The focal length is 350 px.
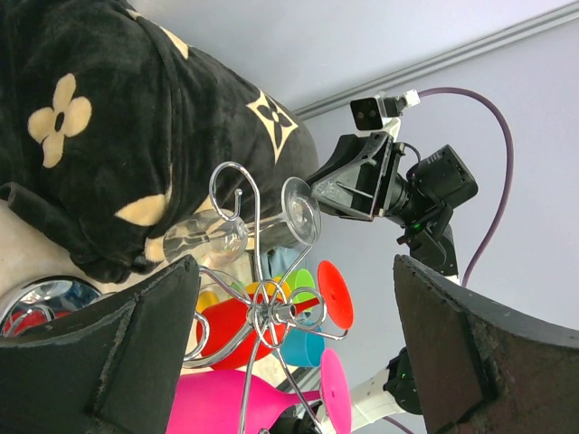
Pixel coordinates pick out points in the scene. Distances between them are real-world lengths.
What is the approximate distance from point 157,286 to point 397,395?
54.5 cm

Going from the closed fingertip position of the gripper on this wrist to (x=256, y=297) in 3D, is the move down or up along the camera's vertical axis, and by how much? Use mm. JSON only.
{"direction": "down", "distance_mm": 45}

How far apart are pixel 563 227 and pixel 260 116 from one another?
706mm

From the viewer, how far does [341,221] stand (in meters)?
1.008

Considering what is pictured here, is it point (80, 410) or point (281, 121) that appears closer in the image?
point (80, 410)

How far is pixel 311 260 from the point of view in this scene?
1050 mm

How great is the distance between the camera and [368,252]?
38.27 inches

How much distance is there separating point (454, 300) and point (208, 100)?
462 millimetres

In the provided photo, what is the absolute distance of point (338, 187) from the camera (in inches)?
14.30

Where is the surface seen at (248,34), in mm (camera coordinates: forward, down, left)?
(674, -351, 88)

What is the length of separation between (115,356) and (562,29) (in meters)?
1.049

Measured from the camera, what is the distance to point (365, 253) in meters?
0.975

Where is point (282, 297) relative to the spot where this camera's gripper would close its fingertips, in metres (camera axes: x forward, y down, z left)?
(0.166, 0.052, 0.011)

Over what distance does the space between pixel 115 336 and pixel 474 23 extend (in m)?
0.944

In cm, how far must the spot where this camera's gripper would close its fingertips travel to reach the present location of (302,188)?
21.0

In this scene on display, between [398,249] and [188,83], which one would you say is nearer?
[188,83]

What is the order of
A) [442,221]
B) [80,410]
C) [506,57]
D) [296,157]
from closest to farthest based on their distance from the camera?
[80,410] < [442,221] < [296,157] < [506,57]

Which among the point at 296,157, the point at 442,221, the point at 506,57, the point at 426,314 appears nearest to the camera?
the point at 426,314

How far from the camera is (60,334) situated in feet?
0.227

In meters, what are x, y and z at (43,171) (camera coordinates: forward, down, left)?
(0.429, -0.057, 0.307)

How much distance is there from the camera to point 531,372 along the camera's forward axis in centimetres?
6.0

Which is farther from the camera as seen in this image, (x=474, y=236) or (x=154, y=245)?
(x=474, y=236)

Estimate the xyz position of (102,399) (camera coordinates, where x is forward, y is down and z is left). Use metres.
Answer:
(0.076, 0.039, 0.042)

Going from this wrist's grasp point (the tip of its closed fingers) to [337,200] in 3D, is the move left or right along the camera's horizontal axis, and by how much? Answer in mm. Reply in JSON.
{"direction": "right", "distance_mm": 44}

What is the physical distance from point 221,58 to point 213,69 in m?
0.238

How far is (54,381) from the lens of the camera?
0.061 m

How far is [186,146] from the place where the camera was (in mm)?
456
